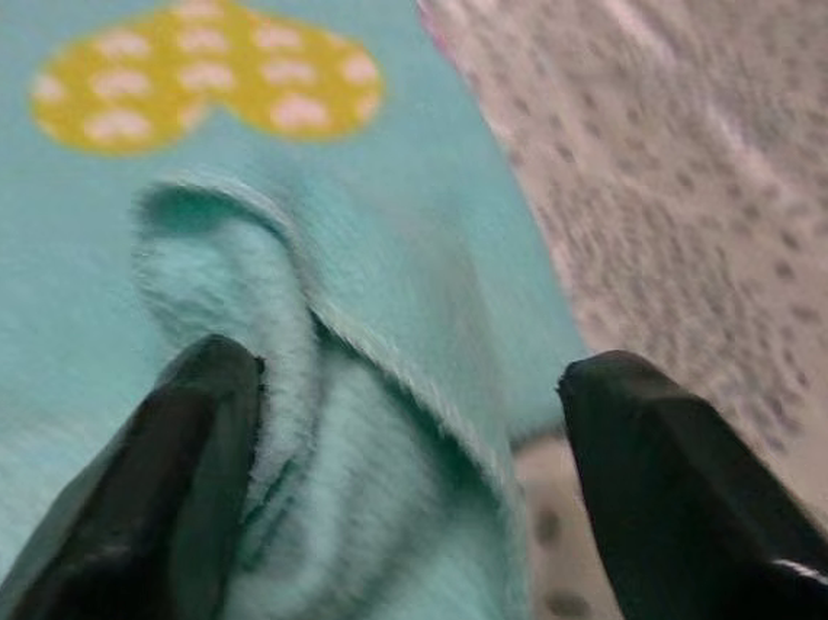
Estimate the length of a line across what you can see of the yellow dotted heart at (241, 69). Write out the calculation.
Actual size ~ 12.2 cm
Edges: (34, 87), (374, 59)
Size in pixels = sqrt((374 - 34)**2 + (87 - 59)**2) = 341 px
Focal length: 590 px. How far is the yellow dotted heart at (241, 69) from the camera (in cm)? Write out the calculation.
Depth = focal length * actual size / size in pixels = 590 * 12.2 / 341 = 21.1 cm
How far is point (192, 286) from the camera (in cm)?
9.9
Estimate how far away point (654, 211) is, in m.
0.19
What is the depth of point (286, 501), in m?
0.09
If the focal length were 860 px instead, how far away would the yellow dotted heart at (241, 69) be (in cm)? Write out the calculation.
Depth = focal length * actual size / size in pixels = 860 * 12.2 / 341 = 30.8 cm
